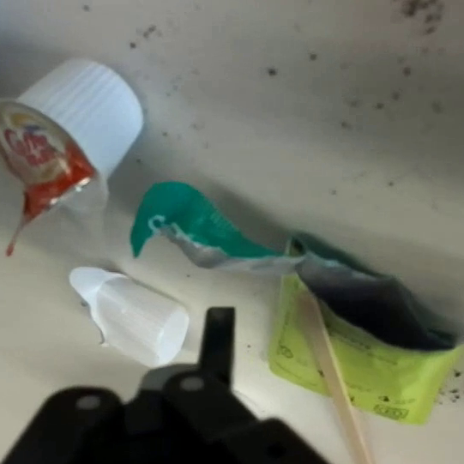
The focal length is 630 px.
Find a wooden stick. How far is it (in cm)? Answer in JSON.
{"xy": [330, 357], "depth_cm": 19.4}
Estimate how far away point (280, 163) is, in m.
0.165
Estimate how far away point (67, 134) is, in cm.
14.5
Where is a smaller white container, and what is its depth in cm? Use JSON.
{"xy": [140, 318], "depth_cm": 22.1}
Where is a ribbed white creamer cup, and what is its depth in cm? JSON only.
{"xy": [90, 107], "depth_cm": 15.2}
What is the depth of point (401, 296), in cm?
18.0
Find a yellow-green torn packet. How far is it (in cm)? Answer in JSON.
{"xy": [376, 374], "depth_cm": 19.2}
